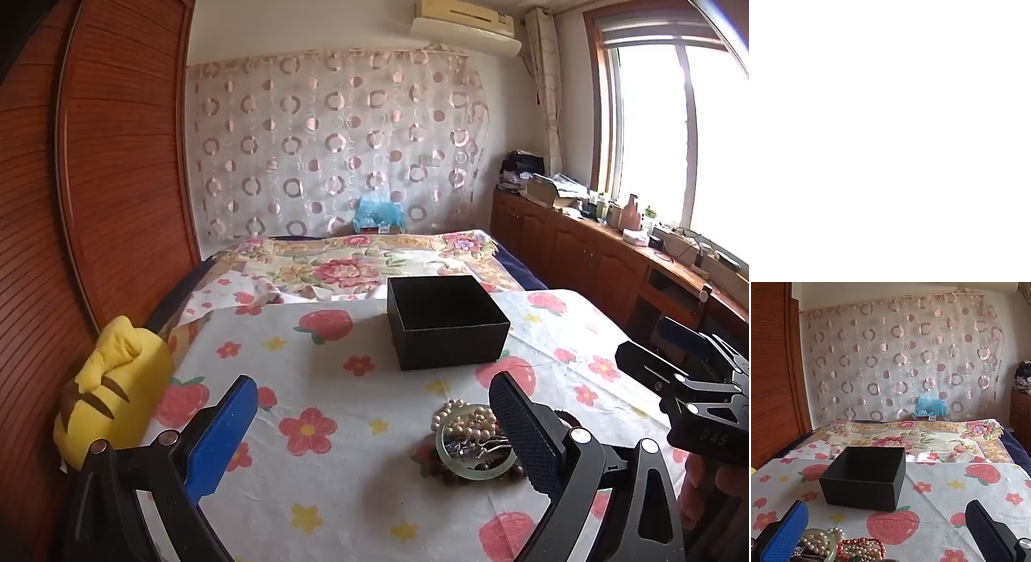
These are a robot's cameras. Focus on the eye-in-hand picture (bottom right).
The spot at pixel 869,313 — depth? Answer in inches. About 77.4 in from the camera.
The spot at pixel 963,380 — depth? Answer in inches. About 79.5 in from the camera.
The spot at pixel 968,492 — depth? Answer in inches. About 12.2 in from the camera.
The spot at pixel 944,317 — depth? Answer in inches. About 73.2 in from the camera.
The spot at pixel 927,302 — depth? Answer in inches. About 72.4 in from the camera.
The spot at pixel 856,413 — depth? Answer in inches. About 91.8 in from the camera.
